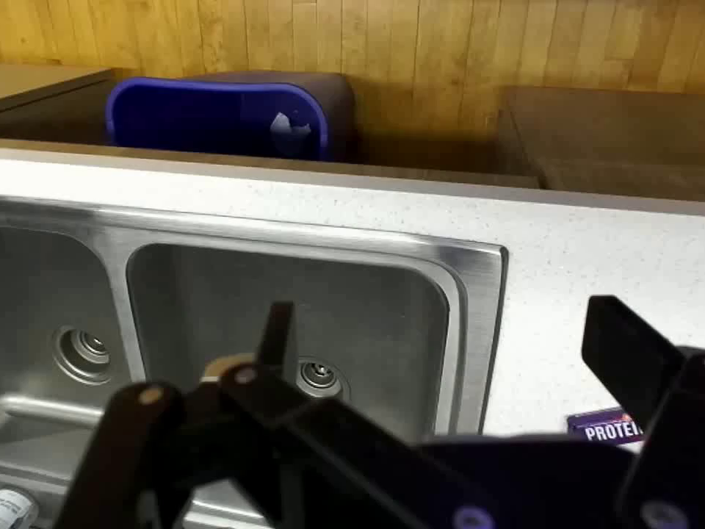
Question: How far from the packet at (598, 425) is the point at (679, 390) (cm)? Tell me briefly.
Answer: 50.2 centimetres or so.

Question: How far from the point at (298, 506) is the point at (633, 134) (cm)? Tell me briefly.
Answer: 89.0 centimetres or so.

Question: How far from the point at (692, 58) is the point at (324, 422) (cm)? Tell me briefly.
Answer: 133.0 centimetres or so.

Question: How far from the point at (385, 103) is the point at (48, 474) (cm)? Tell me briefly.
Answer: 101.0 centimetres or so.

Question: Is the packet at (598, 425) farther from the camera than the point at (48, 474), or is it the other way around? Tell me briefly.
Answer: The point at (48, 474), I'd say.

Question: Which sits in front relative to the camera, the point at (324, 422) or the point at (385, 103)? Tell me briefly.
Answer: the point at (324, 422)

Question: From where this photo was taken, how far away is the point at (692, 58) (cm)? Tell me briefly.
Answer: Somewhere near 112.3 centimetres.

